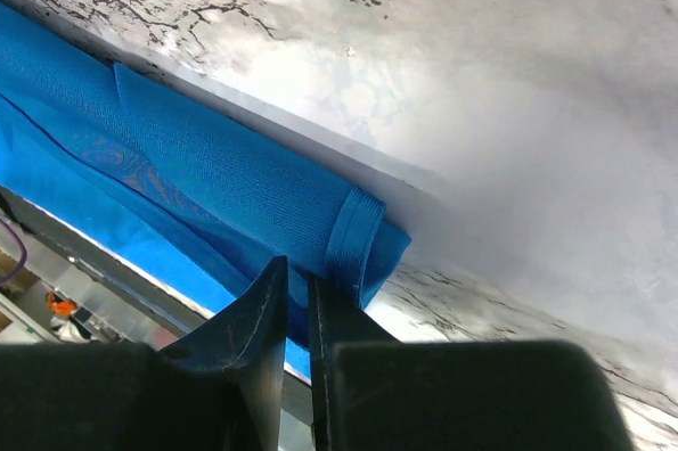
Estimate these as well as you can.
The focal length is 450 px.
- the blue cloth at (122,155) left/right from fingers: 2.4 inches left.
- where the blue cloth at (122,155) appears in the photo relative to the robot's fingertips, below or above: Above.
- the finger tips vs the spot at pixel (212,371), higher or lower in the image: Higher.
